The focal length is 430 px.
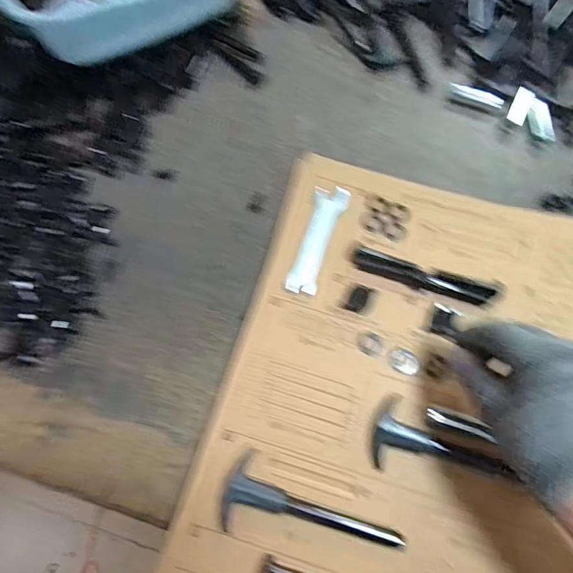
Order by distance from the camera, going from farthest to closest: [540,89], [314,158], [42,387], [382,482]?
[540,89], [314,158], [42,387], [382,482]

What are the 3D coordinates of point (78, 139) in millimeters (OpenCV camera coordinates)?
(-214, -152, 458)

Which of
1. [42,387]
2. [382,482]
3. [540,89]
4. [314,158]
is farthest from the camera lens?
[540,89]

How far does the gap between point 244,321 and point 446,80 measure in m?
0.364

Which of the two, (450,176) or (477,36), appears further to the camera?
(477,36)

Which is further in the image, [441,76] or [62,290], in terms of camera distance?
[441,76]

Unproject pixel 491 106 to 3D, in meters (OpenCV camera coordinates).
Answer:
(0.225, -0.198, 0.467)

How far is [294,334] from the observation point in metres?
0.367

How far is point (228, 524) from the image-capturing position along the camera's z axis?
0.314m

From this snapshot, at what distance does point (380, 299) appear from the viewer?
37.9 centimetres

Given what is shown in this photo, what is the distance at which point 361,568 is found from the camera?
0.993ft

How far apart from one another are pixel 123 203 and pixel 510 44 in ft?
1.528

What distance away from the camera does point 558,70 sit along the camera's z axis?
0.479m

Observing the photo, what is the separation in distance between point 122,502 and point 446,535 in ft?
0.799

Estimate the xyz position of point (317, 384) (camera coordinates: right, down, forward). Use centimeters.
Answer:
(2.6, 8.1, 35.6)

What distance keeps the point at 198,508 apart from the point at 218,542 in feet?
0.088

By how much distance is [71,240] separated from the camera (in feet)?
1.365

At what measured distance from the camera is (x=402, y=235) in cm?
40.1

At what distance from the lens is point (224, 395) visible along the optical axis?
34.6cm

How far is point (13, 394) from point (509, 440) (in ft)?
1.229

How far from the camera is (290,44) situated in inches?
19.97

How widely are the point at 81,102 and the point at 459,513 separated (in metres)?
0.528
